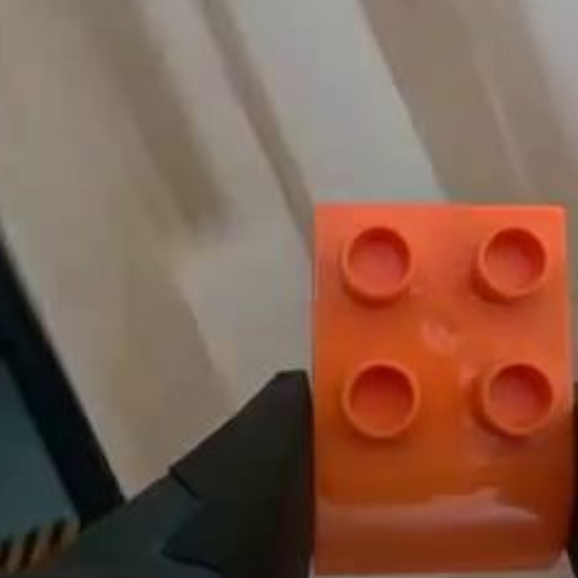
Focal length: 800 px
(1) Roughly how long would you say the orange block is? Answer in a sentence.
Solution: The longest measurement of the orange block is around 4.4 centimetres.
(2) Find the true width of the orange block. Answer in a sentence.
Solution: The true width of the orange block is 3.1 centimetres.
